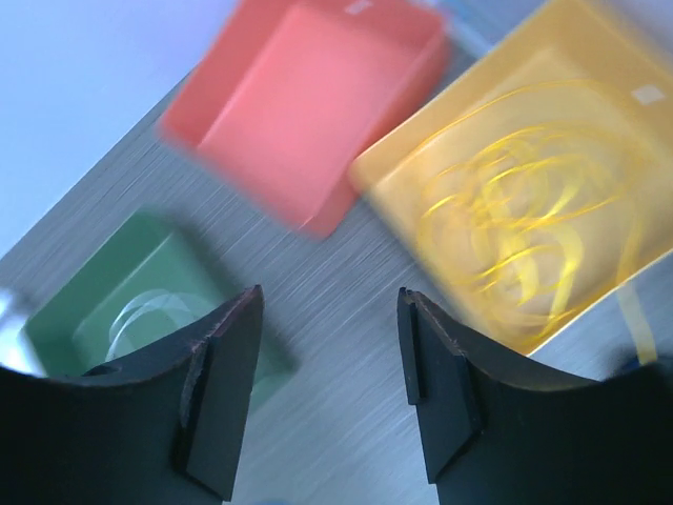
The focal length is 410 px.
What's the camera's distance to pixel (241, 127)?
41.8 cm
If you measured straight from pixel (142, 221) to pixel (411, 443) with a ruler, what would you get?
30.4 cm
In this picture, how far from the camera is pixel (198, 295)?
39.9 cm
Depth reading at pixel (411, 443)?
32.1 cm
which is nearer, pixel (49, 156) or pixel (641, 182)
pixel (641, 182)
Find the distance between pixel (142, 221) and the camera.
38.1 cm
